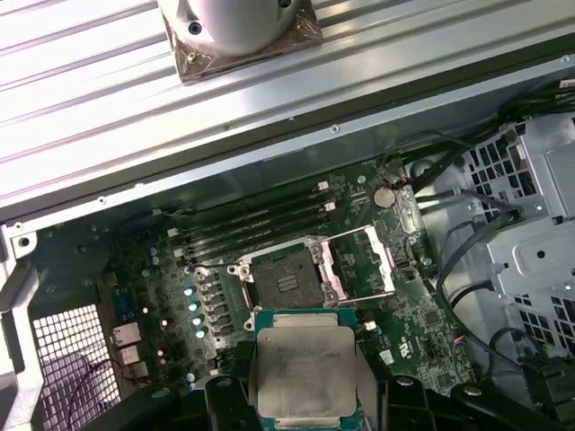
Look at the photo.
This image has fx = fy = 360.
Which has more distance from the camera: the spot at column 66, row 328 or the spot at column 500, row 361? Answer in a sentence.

Checking the spot at column 500, row 361 against the spot at column 66, row 328, the farther from the camera turns out to be the spot at column 500, row 361.

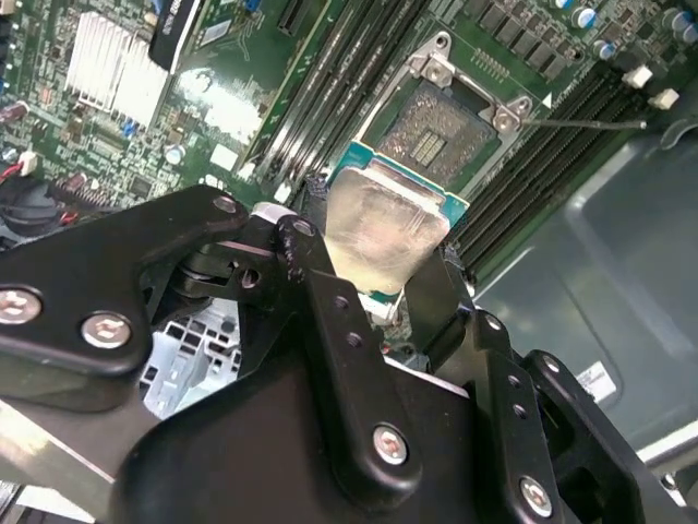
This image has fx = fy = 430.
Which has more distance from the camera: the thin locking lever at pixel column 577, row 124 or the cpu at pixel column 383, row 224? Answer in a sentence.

Checking the cpu at pixel column 383, row 224 against the thin locking lever at pixel column 577, row 124, the farther from the camera turns out to be the thin locking lever.

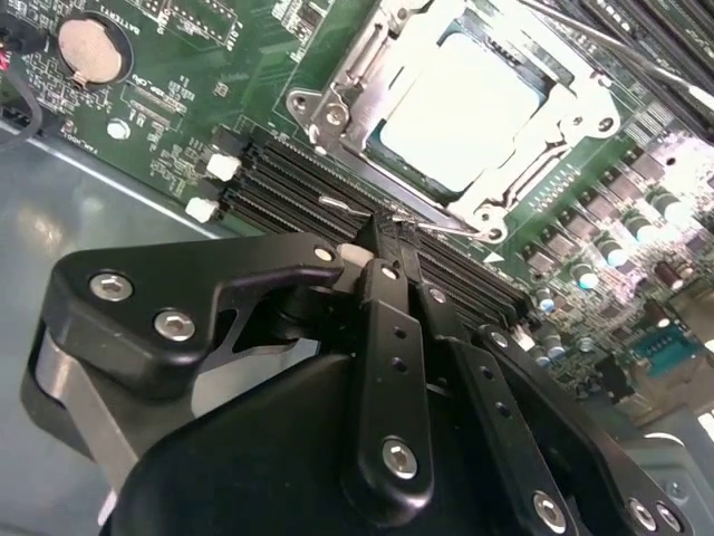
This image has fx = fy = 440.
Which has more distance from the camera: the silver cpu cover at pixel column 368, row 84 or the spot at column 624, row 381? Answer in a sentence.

Checking the spot at column 624, row 381 against the silver cpu cover at pixel column 368, row 84, the farther from the camera turns out to be the spot at column 624, row 381.

